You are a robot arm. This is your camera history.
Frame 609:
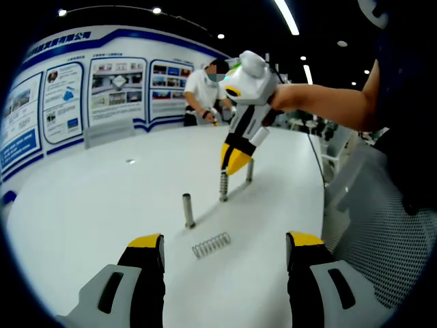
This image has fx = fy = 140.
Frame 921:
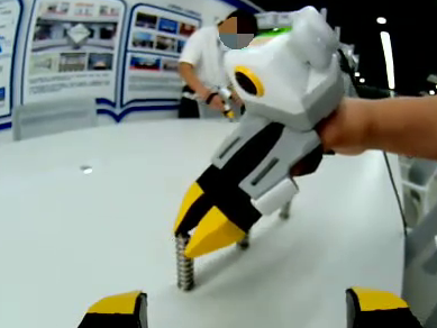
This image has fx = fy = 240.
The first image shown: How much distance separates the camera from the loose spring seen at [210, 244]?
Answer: Measured from the camera, the loose spring seen at [210, 244] is 181 millimeters away.
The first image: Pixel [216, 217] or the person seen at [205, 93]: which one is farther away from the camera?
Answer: From the camera's viewpoint, the farther of pixel [216, 217] and the person seen at [205, 93] is the person seen at [205, 93].
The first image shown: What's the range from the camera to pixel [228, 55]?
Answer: Pixel [228, 55] appears at a camera distance of 2937 millimeters.
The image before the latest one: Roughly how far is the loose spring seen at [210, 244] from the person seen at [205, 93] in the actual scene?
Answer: The straight-line distance between the loose spring seen at [210, 244] and the person seen at [205, 93] is 1404 millimeters.
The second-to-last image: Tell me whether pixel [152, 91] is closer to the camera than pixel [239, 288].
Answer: no
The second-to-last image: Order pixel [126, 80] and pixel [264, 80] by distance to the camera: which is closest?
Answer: From the camera's viewpoint, the closer of pixel [126, 80] and pixel [264, 80] is pixel [264, 80].
